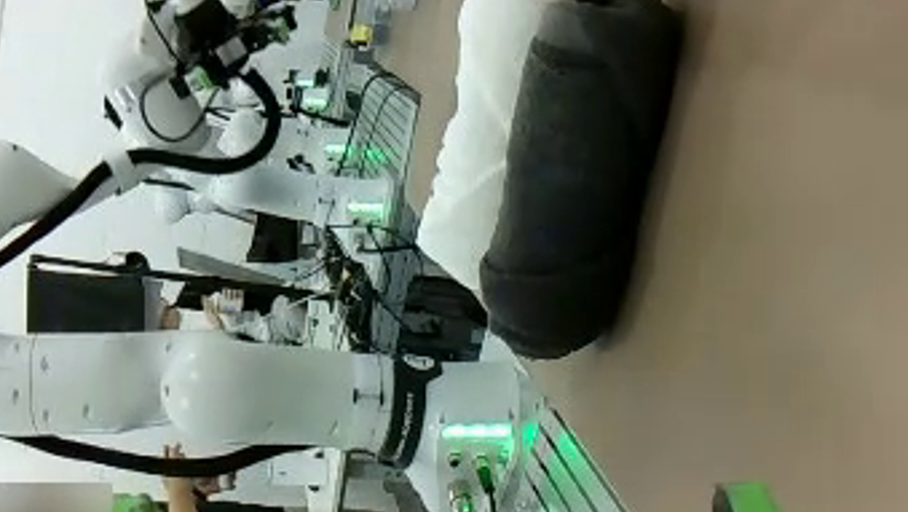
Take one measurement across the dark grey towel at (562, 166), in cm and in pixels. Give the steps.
Physical span ~ 7.6 cm
Endpoints: (511, 155), (647, 185)
Span in pixels = sqrt((647 - 511)**2 + (185 - 155)**2) = 139 px
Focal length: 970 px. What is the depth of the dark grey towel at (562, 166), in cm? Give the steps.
Depth = focal length * physical span / span in pixels = 970 * 7.6 / 139 = 53.0 cm
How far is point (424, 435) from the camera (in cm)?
105.7
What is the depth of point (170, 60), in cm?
106.4
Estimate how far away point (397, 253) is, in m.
2.082
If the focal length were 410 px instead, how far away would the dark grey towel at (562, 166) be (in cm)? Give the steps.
Depth = focal length * physical span / span in pixels = 410 * 7.6 / 139 = 22.4 cm
